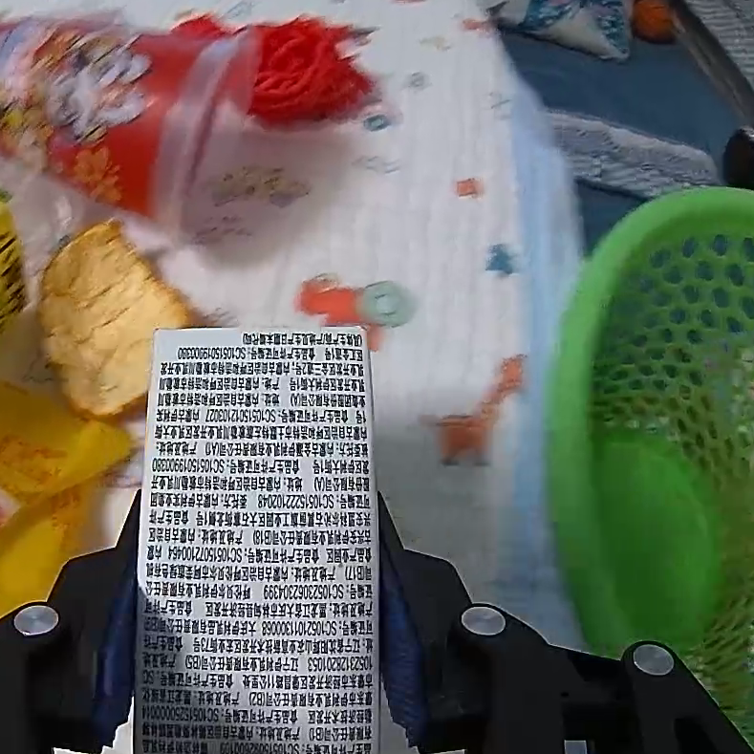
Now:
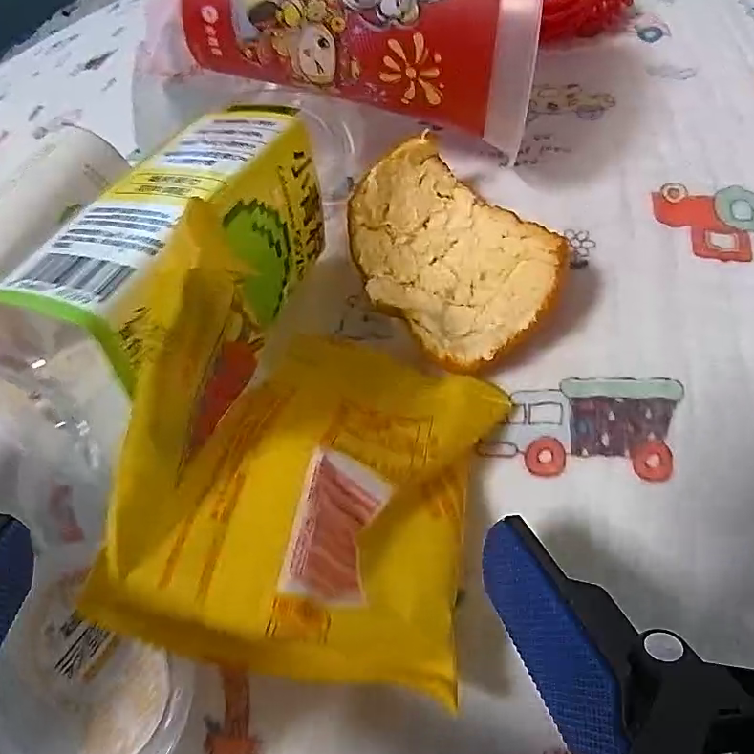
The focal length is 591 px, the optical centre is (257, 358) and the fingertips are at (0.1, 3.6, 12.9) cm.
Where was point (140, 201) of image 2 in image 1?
out of view
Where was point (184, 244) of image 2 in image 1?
out of view
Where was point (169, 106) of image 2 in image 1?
out of view
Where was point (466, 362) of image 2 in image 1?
[100, 413]
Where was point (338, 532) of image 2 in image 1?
out of view
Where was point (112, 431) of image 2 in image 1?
out of view
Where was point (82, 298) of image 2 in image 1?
out of view
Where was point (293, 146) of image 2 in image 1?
out of view
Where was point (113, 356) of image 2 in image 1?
out of view
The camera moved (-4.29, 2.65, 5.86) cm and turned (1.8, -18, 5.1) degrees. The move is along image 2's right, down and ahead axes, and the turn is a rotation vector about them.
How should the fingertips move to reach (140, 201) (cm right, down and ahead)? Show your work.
Same point in image 1: out of view, so can't triangulate
Depth by eye ≈ 14.1 cm
Right of the camera ≈ -2.9 cm
Down from the camera ≈ -3.9 cm
Offset = (right, down, depth) - fingertips = (-2.9, -3.9, 14.1) - (0.1, 3.6, 12.9) = (-3.0, -7.5, 1.2) cm
Is that point where the fingertips would close? no
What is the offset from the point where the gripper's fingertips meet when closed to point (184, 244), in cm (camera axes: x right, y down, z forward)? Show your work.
Same point in image 1: out of view, so can't triangulate
Depth by eye ≈ 12.3 cm
Right of the camera = (x - centre x) · depth / focal length = (184 - 257) · 12.3 / 591 = -1.5 cm
Down from the camera = (y - centre y) · depth / focal length = (244 - 358) · 12.3 / 591 = -2.4 cm
Offset = (right, down, depth) - fingertips = (-1.5, -2.4, 12.3) - (0.1, 3.6, 12.9) = (-1.6, -6.0, -0.6) cm
Is that point where the fingertips would close? no
